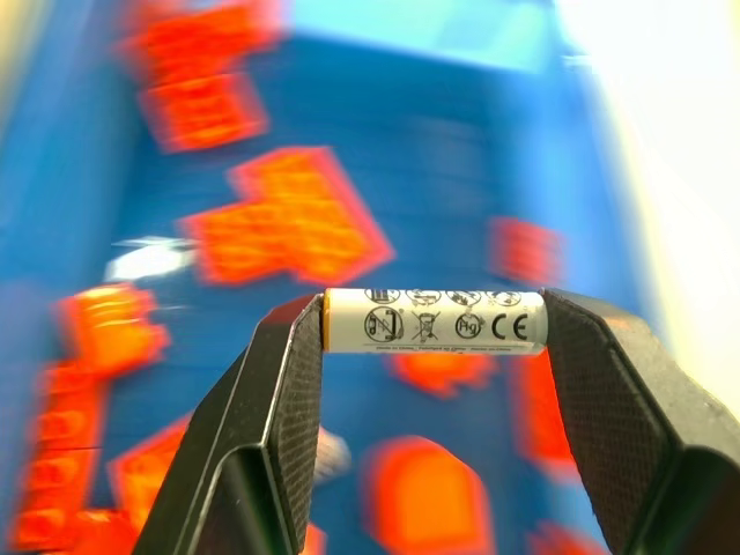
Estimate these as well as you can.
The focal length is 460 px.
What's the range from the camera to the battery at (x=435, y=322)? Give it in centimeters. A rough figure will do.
10 centimeters
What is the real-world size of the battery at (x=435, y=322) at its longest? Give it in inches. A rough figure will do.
2 inches
